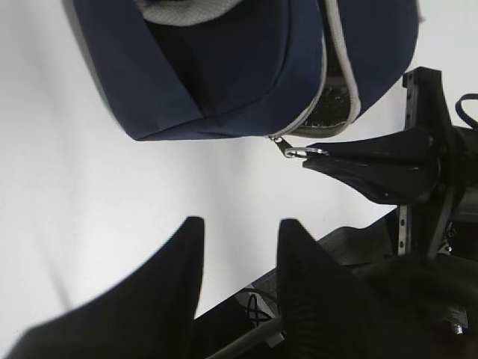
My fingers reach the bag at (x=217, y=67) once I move one centimetre to the left, five centimetres up and eleven centimetres forward.
